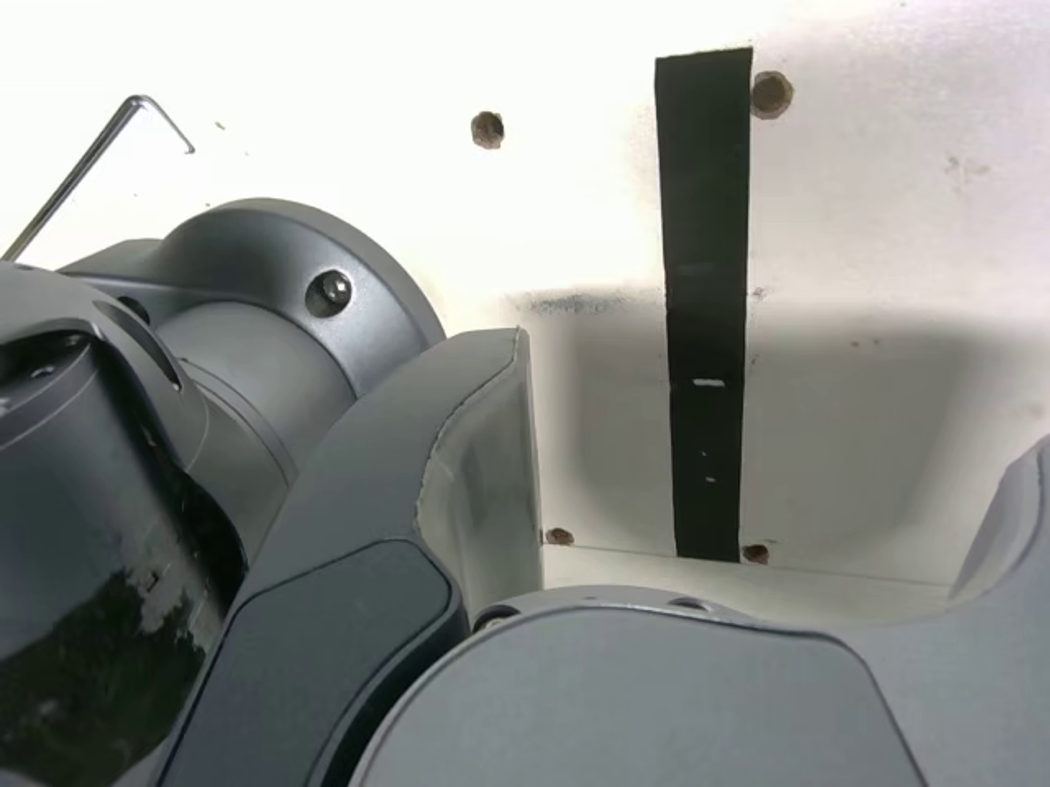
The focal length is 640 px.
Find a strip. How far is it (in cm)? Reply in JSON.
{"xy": [706, 328], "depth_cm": 16.7}
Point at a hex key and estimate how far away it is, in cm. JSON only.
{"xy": [82, 164], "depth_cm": 19.4}
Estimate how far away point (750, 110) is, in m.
0.137
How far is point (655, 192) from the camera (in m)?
0.152
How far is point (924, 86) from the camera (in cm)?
12.7
